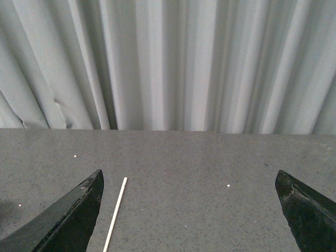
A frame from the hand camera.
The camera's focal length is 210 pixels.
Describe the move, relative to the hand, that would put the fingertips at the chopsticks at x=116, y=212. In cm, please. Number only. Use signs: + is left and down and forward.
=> +11.2, +28.2, +19.7
